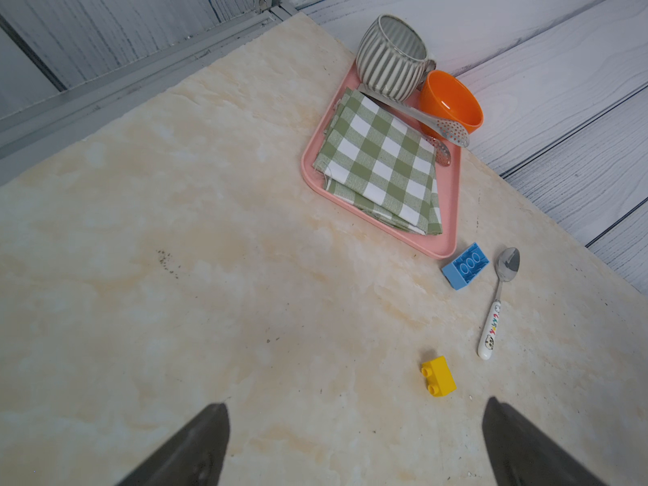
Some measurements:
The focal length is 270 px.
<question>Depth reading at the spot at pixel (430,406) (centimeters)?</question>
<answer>~25.0 cm.</answer>
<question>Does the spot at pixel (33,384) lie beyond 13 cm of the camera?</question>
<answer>Yes.</answer>
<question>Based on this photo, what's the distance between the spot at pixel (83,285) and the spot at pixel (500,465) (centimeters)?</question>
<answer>~25.3 cm.</answer>
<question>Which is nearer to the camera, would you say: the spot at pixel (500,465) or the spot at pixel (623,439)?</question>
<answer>The spot at pixel (500,465).</answer>
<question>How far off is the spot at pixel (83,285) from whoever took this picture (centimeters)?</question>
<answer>~20.2 cm.</answer>
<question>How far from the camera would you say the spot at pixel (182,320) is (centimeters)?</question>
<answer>~21.2 cm.</answer>
